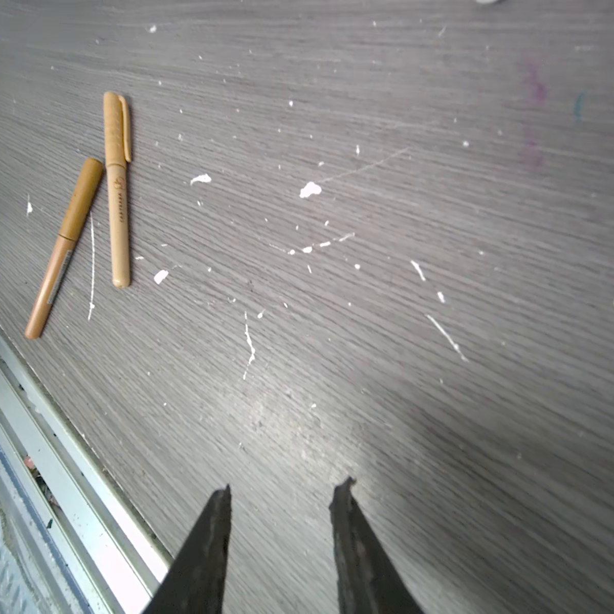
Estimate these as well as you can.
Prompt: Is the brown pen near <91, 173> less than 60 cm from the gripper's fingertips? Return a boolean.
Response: true

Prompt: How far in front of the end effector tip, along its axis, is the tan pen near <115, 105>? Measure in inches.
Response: about 8.6 in

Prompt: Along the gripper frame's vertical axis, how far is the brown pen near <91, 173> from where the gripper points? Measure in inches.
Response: up 2.3 in

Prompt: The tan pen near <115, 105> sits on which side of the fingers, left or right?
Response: left

